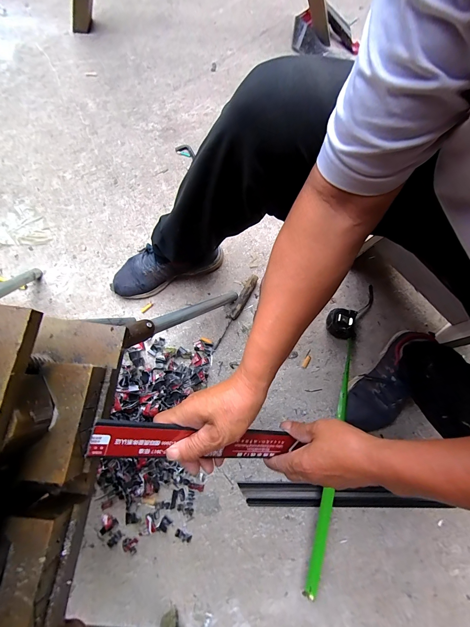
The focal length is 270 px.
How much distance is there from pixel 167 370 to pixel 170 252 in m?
0.280

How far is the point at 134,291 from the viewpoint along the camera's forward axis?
2.179 ft

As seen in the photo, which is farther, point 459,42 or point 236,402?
point 236,402

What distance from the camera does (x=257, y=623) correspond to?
0.523 meters

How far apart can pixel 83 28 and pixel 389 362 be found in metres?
1.439

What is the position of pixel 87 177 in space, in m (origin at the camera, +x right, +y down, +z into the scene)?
(-0.429, -0.396, 0.776)

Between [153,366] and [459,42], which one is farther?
[153,366]

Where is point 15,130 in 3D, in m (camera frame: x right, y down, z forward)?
(-0.672, -0.558, 0.814)

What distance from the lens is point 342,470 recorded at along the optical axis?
12.50 inches

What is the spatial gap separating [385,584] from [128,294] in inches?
33.17

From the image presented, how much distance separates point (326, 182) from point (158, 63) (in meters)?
0.983

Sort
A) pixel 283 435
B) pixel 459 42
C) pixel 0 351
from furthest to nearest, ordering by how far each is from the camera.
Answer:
pixel 283 435
pixel 0 351
pixel 459 42

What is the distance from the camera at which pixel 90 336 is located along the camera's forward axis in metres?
0.345

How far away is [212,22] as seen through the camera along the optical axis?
920mm

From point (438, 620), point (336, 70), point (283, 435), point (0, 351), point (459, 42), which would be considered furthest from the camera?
point (438, 620)

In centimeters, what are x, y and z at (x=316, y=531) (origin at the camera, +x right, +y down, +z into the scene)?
(17.0, 45.4, 55.6)

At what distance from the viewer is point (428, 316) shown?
70.0 centimetres

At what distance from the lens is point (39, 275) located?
0.693 metres

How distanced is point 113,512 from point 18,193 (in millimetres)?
872

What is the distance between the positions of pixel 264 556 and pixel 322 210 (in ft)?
2.208

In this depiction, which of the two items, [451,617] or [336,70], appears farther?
[451,617]

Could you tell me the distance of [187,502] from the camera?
0.576 metres

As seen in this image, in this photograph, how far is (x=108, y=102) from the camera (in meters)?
0.843
